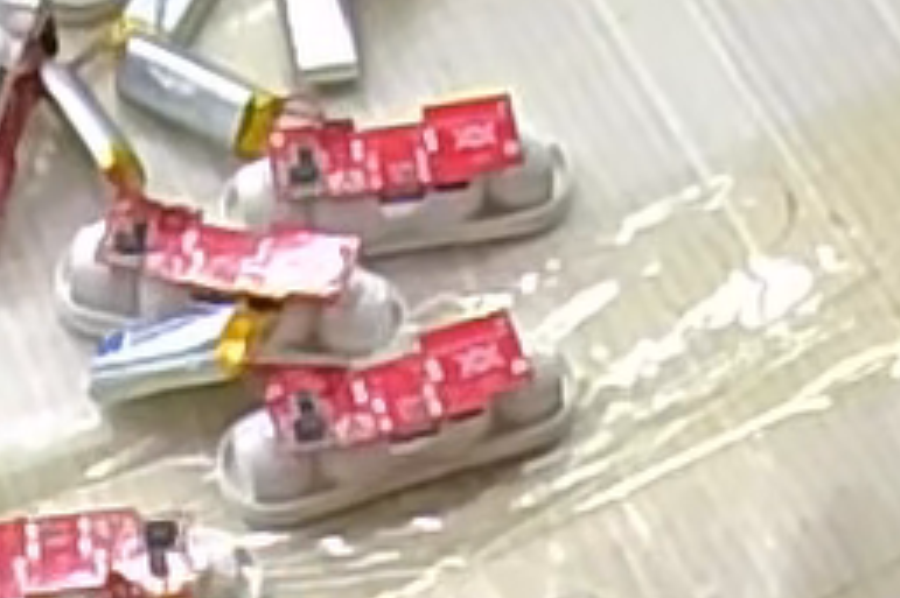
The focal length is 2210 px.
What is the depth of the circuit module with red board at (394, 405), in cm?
37.6
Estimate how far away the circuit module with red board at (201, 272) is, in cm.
38.6
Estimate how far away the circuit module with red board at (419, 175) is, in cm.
39.8
